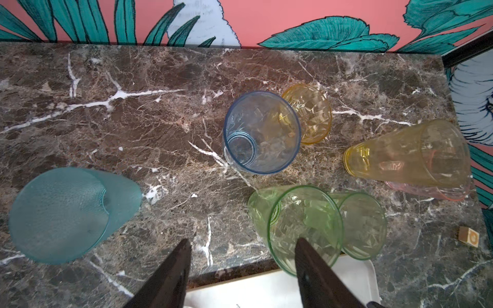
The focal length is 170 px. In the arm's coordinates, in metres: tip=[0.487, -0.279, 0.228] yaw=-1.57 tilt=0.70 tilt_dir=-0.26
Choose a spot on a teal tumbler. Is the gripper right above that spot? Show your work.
Teal tumbler: at (74, 204)
Where the gripper would land: (216, 206)
Gap right in the image ≈ -0.140 m
Gap up in the image ≈ 0.015 m
Image right, in the arm's axes = (cos(yaw), sin(yaw)) = (cos(-1.57), sin(-1.57)) = (0.001, -1.000)
Image up, in the arm's axes = (-sin(yaw), cos(yaw)) = (1.000, 0.001)
Move = gap right × image right + gap up × image up = -0.140 × (0.001, -1.000) + 0.015 × (1.000, 0.001) = (0.015, 0.140) m
Target = tip + move = (0.487, -0.279) + (0.015, 0.140) = (0.502, -0.139) m
Length of the move = √(0.015² + 0.140²) = 0.141 m
Lined up (within 0.02 m)? 0.141 ≥ 0.02, so no
